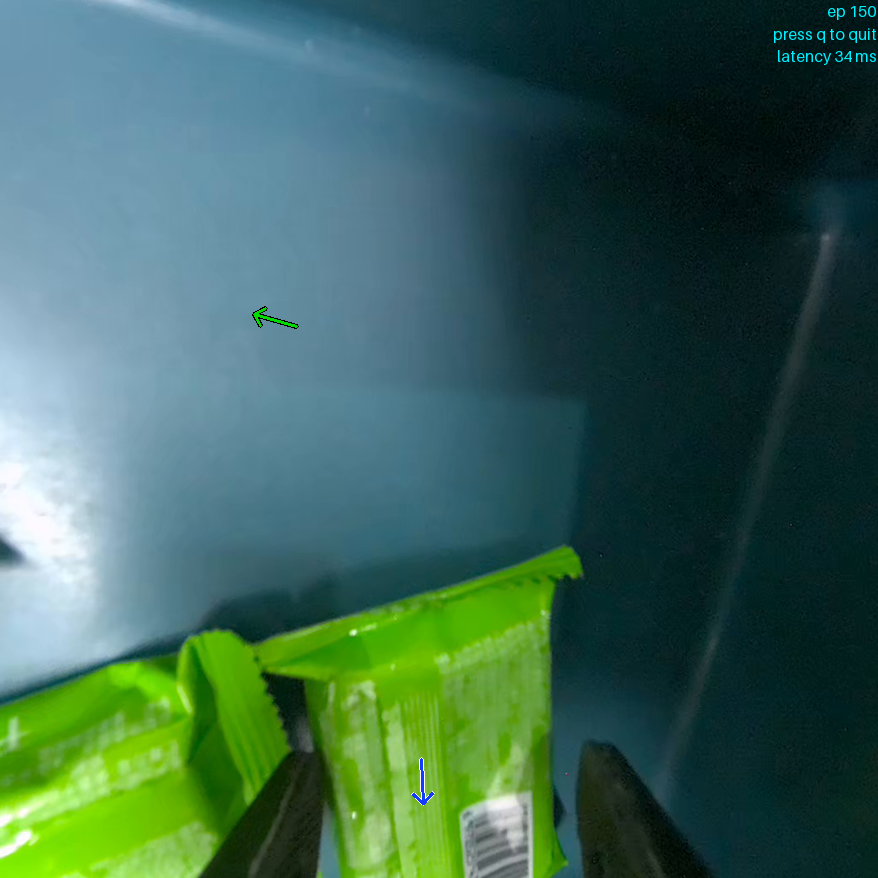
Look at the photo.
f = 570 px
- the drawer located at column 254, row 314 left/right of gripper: left
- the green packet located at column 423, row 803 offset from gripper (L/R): left: 0.4 cm
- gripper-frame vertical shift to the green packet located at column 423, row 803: down: 0.5 cm
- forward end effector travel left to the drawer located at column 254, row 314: 2.0 cm
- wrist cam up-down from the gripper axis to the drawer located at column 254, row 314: up: 6.9 cm
